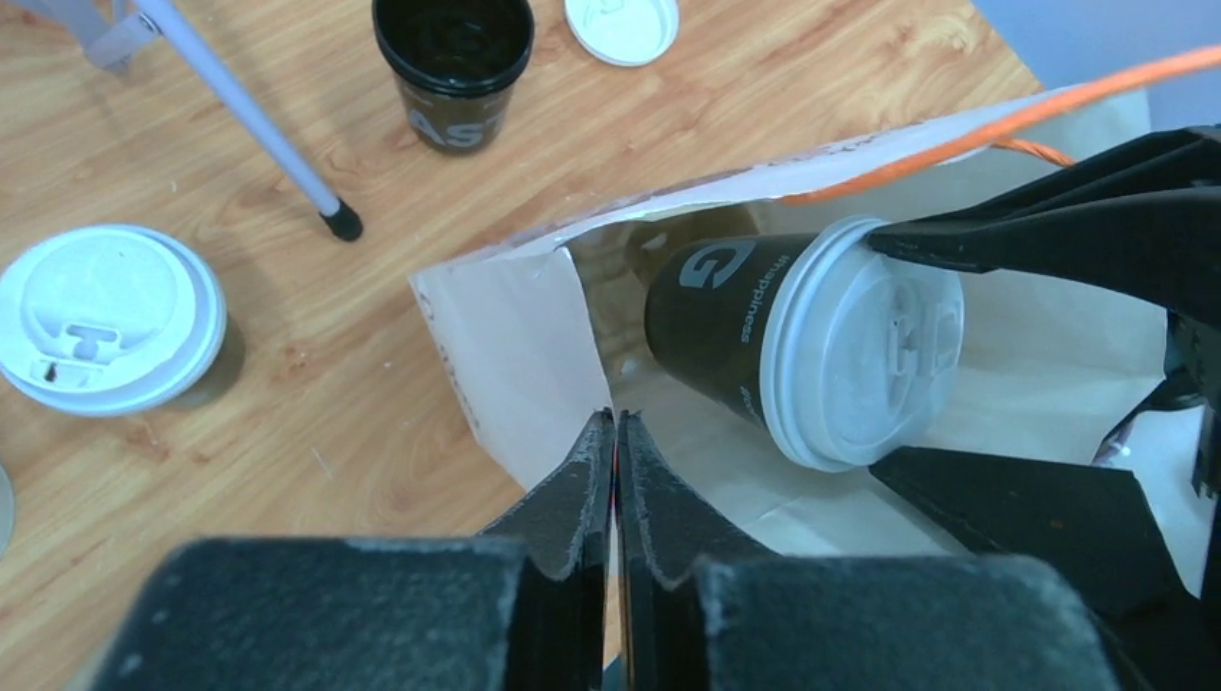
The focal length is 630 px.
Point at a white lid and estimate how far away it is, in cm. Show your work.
Location: (625, 29)
Endpoints: (573, 33), (677, 33)
Apparent size = 677 - 573 = 104 px
Physical size ≈ 8.5 cm
Distance from the camera = focal length · physical size / apparent size = 630 · 8.5 / 104 = 51.5 cm
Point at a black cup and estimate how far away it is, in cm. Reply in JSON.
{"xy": [455, 43], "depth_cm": 40.3}
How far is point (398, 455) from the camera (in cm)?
38.8
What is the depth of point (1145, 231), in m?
0.11
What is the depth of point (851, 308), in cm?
19.2
